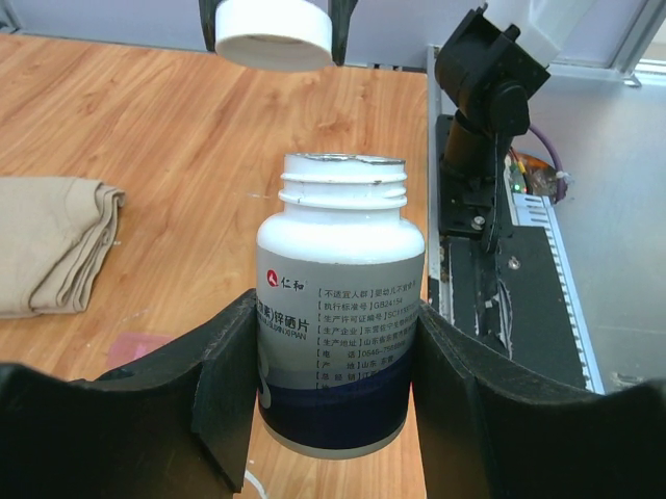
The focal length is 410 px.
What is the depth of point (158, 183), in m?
0.425
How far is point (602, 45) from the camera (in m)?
0.602
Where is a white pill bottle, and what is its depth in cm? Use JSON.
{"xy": [340, 259], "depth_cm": 9.9}
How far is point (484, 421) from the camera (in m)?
0.069
